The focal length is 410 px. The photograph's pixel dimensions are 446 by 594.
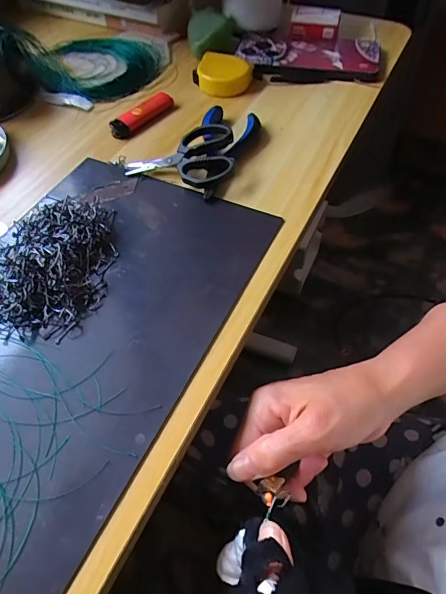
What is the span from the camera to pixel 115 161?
39.5cm

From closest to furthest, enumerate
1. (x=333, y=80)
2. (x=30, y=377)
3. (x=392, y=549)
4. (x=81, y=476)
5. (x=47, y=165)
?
(x=81, y=476) → (x=30, y=377) → (x=392, y=549) → (x=47, y=165) → (x=333, y=80)

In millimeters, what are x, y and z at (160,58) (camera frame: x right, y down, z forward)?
(-75, -288, 507)

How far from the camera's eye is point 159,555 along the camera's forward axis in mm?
929

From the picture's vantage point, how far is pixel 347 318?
126.7 centimetres

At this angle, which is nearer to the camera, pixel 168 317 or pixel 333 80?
pixel 168 317

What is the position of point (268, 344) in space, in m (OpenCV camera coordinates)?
(0.129, 0.133, 1.157)

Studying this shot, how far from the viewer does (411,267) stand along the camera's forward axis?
54.16 inches

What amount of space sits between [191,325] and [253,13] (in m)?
0.432

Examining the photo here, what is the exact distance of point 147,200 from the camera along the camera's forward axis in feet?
1.196

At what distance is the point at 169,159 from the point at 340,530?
43.2 cm

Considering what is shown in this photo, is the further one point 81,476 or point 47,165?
point 47,165

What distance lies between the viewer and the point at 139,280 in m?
0.310

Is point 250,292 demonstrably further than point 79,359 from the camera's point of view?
Yes

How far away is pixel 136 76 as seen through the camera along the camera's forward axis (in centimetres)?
48.3

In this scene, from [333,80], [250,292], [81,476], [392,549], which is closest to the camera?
[81,476]

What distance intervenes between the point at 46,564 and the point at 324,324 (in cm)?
114.0

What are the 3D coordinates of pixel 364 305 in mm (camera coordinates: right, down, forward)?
(449, 28, 1303)

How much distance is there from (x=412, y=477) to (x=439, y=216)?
1318 mm

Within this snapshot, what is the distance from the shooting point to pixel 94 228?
32.6cm

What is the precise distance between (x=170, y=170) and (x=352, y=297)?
3.518 ft

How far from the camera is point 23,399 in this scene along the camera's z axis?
0.842 ft

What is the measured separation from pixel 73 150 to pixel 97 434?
0.289 m
